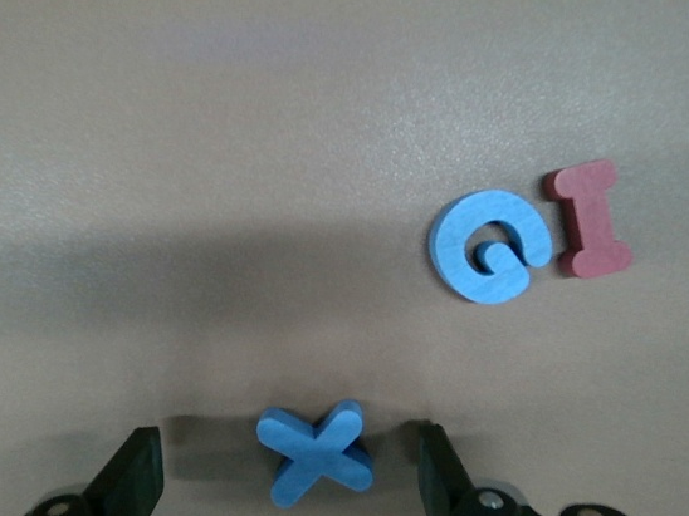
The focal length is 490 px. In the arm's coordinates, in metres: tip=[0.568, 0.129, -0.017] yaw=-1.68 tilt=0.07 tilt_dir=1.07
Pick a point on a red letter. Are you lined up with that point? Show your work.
Red letter: pixel (594, 254)
Going straight down, the gripper lands at: (290, 438)
Error right in the image ≈ 0.089 m
Error up in the image ≈ 0.063 m
Image right, in the arm's axes = (cos(yaw), sin(yaw)) = (cos(-1.68), sin(-1.68)) = (-0.109, -0.994)
Image up, in the arm's axes = (-sin(yaw), cos(yaw)) = (0.994, -0.109)
Move = error right * image right + error up * image up = 0.089 * (-0.109, -0.994) + 0.063 * (0.994, -0.109) = (0.053, -0.095) m
Target = tip + move = (0.568, 0.129) + (0.053, -0.095) = (0.621, 0.034) m
Length of the move = sqrt(0.053^2 + (-0.095)^2) = 0.109 m
Lined up (within 0.02 m)? 0.109 >= 0.02, so no
